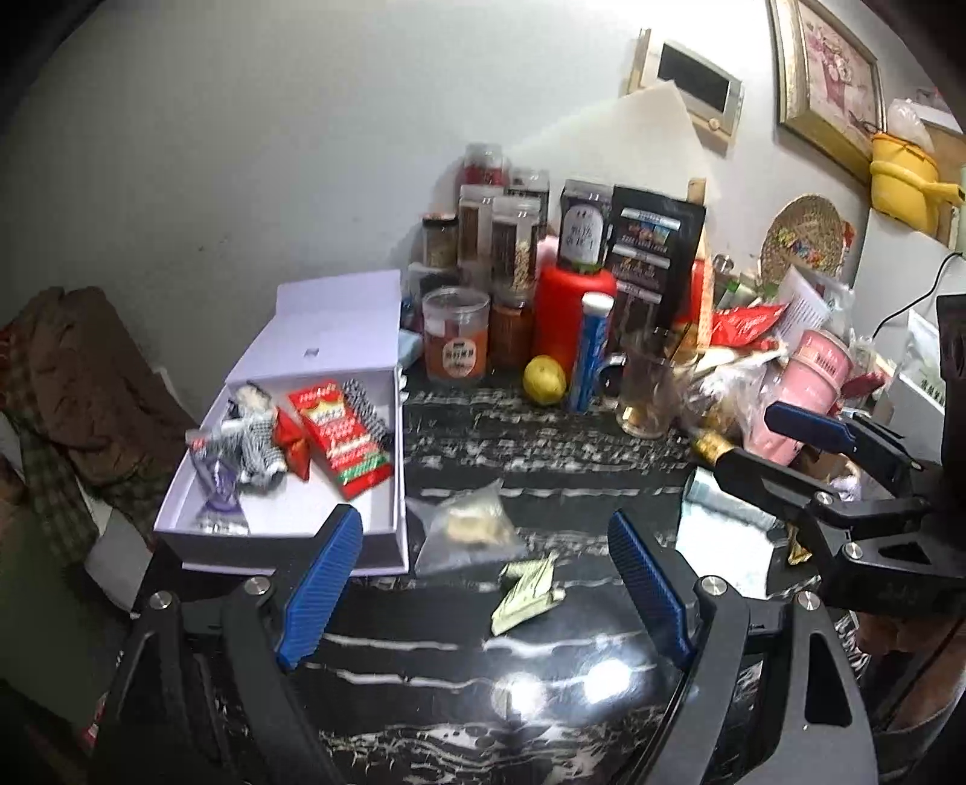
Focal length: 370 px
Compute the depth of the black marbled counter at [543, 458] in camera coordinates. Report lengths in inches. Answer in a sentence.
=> Along the camera's viewing axis, the black marbled counter at [543, 458] is 15.3 in out.
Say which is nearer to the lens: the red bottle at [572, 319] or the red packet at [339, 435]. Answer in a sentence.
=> Measured from the camera, the closer of the red bottle at [572, 319] and the red packet at [339, 435] is the red packet.
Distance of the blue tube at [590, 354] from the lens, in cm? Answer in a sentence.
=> Along the camera's viewing axis, the blue tube at [590, 354] is 39.9 cm out.
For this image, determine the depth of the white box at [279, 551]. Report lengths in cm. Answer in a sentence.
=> From the viewpoint of this photo, the white box at [279, 551] is 23.8 cm away.
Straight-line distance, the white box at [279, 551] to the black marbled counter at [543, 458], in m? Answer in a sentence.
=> distance from the white box at [279, 551] to the black marbled counter at [543, 458] is roughly 0.273 m
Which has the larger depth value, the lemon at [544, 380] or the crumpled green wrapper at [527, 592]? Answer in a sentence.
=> Between the lemon at [544, 380] and the crumpled green wrapper at [527, 592], the one lying at greater depth is the lemon.
